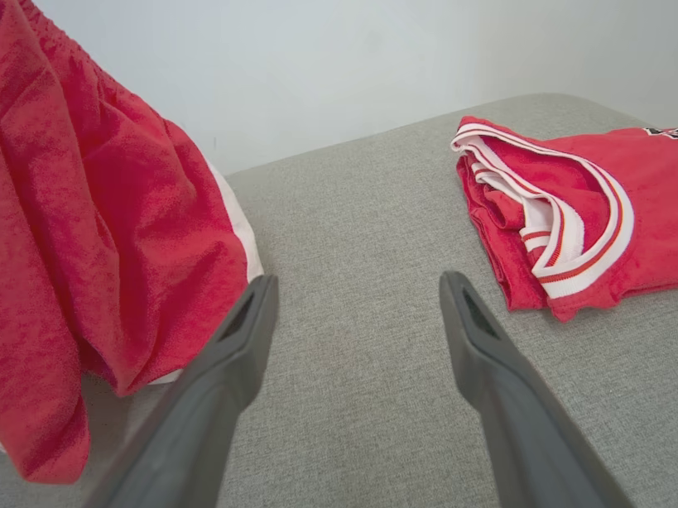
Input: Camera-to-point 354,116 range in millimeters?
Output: 628mm
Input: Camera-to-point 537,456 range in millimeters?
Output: 58mm
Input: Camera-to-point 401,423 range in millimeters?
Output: 185mm
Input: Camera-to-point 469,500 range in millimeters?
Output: 154mm
